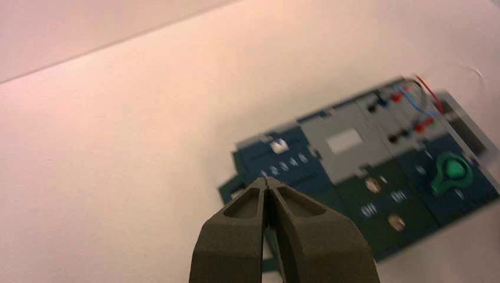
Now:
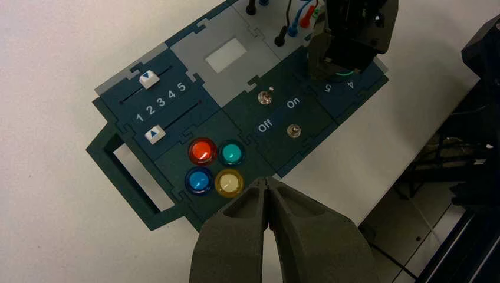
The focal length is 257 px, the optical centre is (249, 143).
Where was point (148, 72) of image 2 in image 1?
[282, 141]
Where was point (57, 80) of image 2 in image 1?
[198, 126]
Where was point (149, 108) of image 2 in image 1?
[274, 169]
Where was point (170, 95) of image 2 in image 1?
[293, 163]
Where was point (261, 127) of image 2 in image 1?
[366, 210]
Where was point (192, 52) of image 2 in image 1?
[316, 132]
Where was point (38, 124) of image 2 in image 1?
[175, 155]
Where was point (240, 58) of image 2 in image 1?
[356, 146]
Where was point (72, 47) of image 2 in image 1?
[215, 104]
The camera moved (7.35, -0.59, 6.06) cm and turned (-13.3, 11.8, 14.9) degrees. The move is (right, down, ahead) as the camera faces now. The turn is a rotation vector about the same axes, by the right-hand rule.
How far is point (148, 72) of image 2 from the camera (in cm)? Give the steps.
Same point in image 1: (282, 141)
Lens distortion: small
Corrected for the turn = (282, 141) rotated by (13.3, -11.8, -14.9) degrees = (220, 79)
Parallax in x = 220 − 148 = 72 px
Pixels from centre = 220 − 249 = -29 px
Depth = (focal length × move right − pixels from centre × move ahead) ÷ parallax = (257 × 7.35 − (-29) × 6.06) ÷ 72 = (1888.95 − (-175.74)) ÷ 72 = 2064.69 ÷ 72 = 28.7 cm
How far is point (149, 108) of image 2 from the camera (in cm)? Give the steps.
Same point in image 1: (274, 169)
Lens distortion: small
Corrected for the turn = (274, 169) rotated by (13.3, -11.8, -14.9) degrees = (219, 109)
Parallax in x = 219 − 149 = 70 px
Pixels from centre = 219 − 249 = -30 px
Depth = (focal length × move right − pixels from centre × move ahead) ÷ parallax = (257 × 7.35 − (-30) × 6.06) ÷ 70 = (1888.95 − (-181.8)) ÷ 70 = 2070.75 ÷ 70 = 29.6 cm
